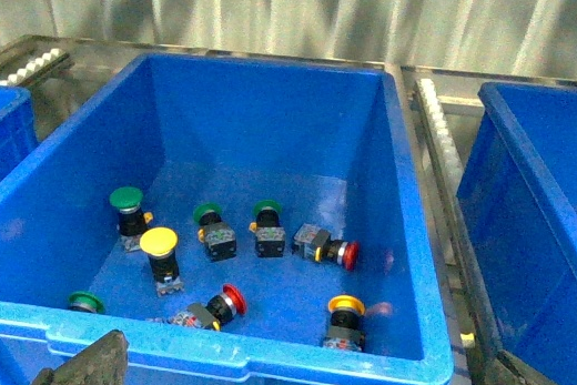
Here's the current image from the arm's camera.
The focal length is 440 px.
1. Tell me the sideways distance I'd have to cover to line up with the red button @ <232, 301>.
Looks like 1.7 in left.
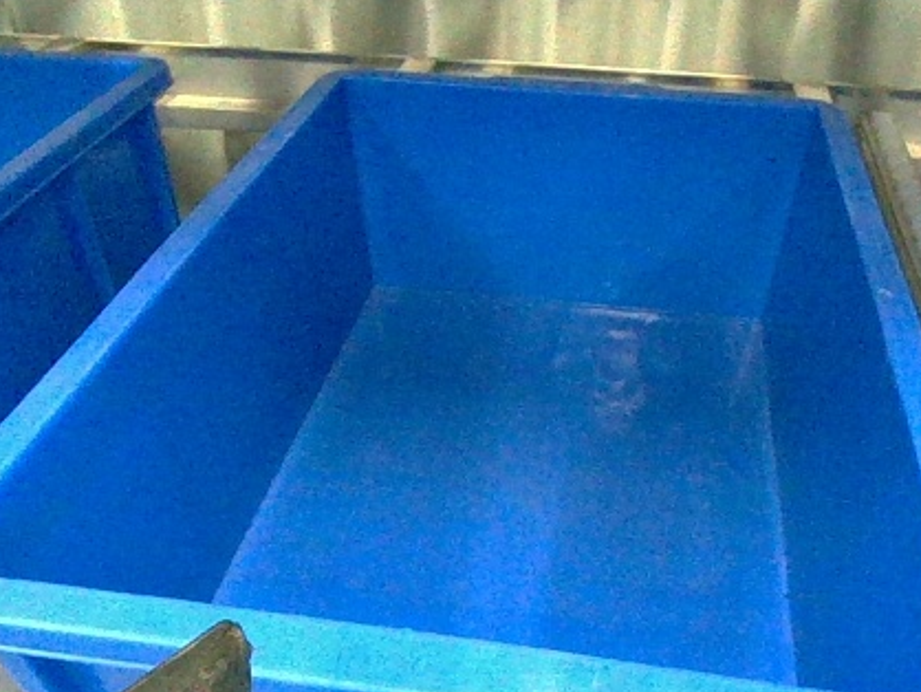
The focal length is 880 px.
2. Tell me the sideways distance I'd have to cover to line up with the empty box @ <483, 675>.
Looks like 0.8 in left.
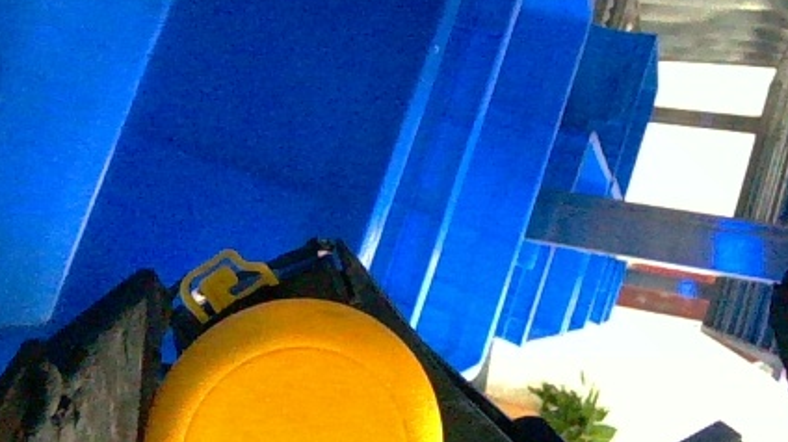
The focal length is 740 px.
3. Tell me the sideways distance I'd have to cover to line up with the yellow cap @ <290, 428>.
Looks like 0.9 in left.
